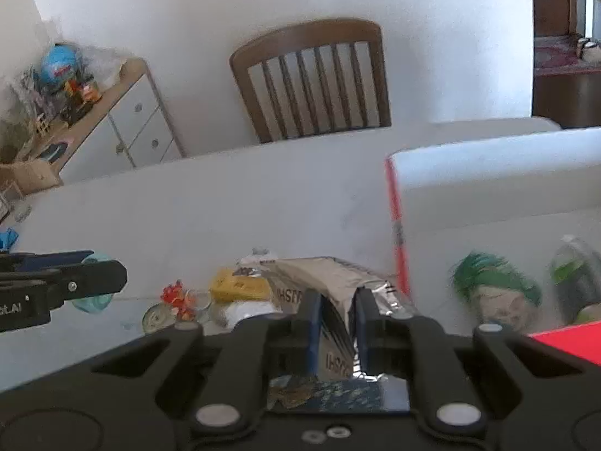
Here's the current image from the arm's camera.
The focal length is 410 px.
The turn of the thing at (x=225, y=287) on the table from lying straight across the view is 14°.
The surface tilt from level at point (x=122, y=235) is 0°.
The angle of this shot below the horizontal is 41°.
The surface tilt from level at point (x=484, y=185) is 87°.
